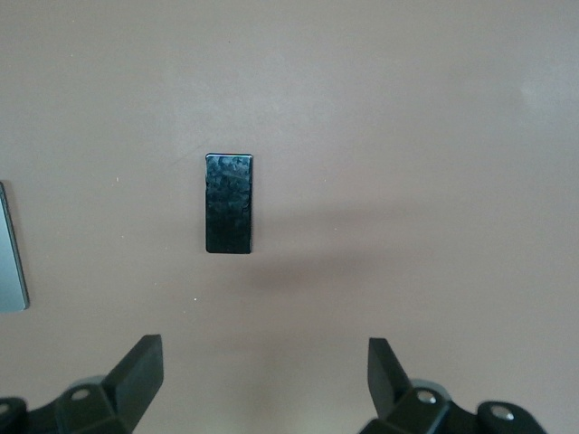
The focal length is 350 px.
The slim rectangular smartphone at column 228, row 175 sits 0.407 meters from the gripper's fingertips.
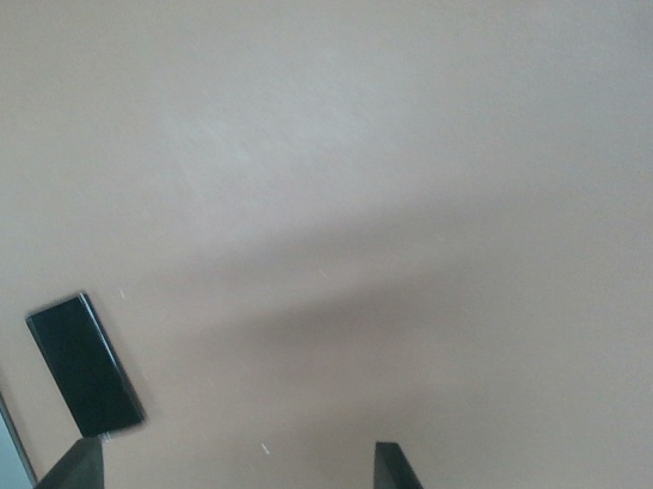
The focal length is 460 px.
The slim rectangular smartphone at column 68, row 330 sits 0.383 meters from the gripper's fingertips.
